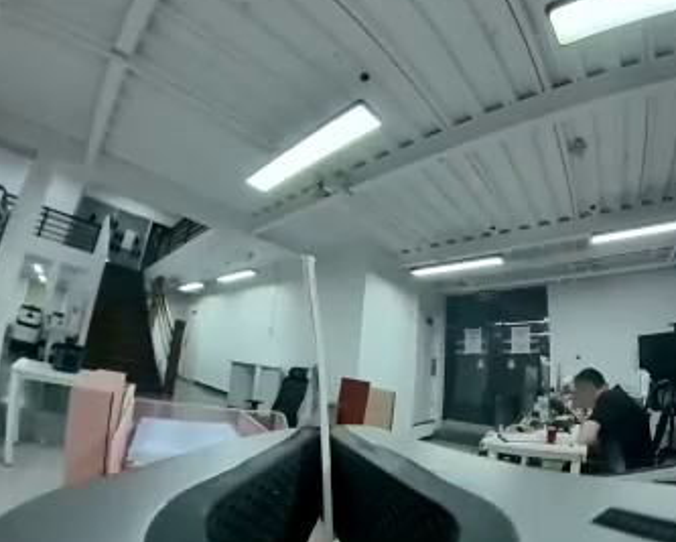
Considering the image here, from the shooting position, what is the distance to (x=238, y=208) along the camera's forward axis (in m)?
3.550

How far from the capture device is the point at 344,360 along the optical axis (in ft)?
12.181

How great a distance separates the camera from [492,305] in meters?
4.951

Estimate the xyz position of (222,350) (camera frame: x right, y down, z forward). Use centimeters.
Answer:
(-215.8, 148.7, 536.8)

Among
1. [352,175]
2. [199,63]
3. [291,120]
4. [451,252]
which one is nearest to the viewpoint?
[199,63]

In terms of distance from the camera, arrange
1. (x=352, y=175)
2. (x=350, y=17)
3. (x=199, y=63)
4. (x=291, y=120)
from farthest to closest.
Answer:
1. (x=352, y=175)
2. (x=291, y=120)
3. (x=199, y=63)
4. (x=350, y=17)

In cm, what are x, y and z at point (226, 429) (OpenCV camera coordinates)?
(-22.2, 32.0, 54.9)

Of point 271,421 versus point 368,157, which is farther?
point 368,157

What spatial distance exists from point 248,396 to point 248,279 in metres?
2.164

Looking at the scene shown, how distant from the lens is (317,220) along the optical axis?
3.698 metres

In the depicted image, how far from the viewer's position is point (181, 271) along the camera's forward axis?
4863 millimetres

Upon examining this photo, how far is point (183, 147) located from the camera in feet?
8.192

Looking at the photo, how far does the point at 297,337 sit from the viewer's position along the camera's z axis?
4326mm

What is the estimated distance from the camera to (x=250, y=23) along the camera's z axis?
4.653 feet

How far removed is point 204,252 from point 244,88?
126.17 inches

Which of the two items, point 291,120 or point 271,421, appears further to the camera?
point 291,120

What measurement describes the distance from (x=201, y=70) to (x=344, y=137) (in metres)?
1.081

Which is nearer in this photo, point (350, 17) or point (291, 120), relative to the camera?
point (350, 17)

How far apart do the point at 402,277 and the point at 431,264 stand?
0.785m

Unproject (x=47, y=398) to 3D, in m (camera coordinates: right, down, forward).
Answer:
(-3.190, 1.416, 2.398)

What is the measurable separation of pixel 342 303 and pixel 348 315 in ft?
0.675

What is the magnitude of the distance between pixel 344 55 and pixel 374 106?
0.452m

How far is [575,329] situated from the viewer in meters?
3.946
